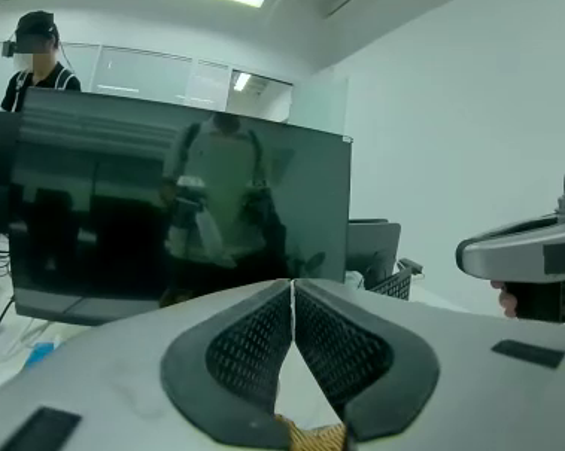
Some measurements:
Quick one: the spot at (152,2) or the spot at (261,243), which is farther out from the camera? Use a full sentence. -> Of the spot at (261,243) and the spot at (152,2), the camera is farther from the spot at (152,2).
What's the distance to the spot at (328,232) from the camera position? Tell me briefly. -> The spot at (328,232) is at a depth of 45.2 cm.
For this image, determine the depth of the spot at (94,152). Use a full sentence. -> The camera sees the spot at (94,152) at a depth of 26.0 cm.
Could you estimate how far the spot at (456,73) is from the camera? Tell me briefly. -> The depth of the spot at (456,73) is 102.6 cm.
